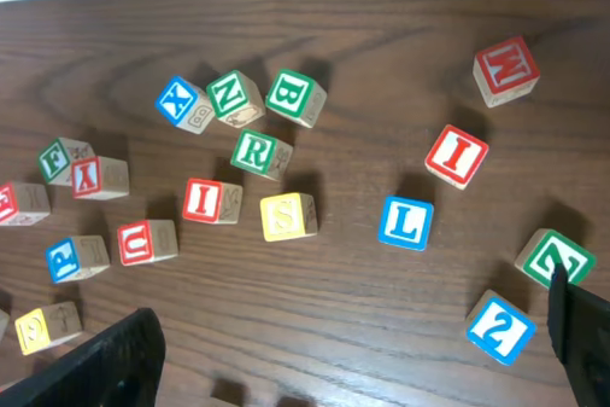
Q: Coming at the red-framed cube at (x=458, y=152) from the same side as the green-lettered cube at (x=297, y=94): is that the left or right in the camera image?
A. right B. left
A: B.
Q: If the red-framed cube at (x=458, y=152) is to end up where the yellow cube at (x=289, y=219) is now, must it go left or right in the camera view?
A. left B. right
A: A.
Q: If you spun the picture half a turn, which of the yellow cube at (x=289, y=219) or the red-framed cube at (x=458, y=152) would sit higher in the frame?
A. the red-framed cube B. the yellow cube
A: B.
